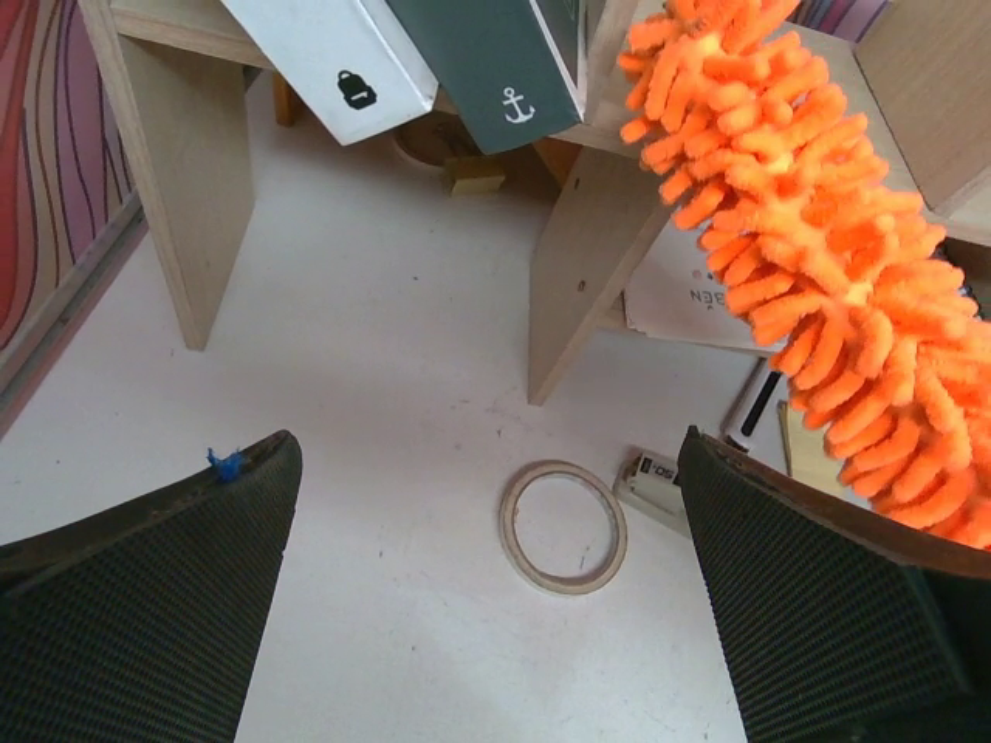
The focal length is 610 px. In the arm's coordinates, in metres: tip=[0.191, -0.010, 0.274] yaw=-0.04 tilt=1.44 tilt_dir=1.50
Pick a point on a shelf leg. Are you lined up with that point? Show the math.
Shelf leg: at (610, 215)
Where the gripper would land if lowered vertically: (381, 627)
Offset right in the picture ≈ 0.101 m
Offset up in the picture ≈ 0.210 m
Picture right, in the arm's axes = (cos(yaw), sin(yaw)) = (cos(-0.04), sin(-0.04)) = (0.999, -0.040)
Picture up, in the arm's axes = (-sin(yaw), cos(yaw)) = (0.040, 0.999)
Move = offset right * picture right + offset up * picture up = 0.101 * (0.999, -0.040) + 0.210 * (0.040, 0.999) = (0.109, 0.206) m
Goal = tip + move = (0.191, -0.010) + (0.109, 0.206) = (0.300, 0.196) m
Distance to move = sqrt(0.109^2 + 0.206^2) = 0.233 m
Lined up (within 0.02 m)? 0.233 >= 0.02, so no
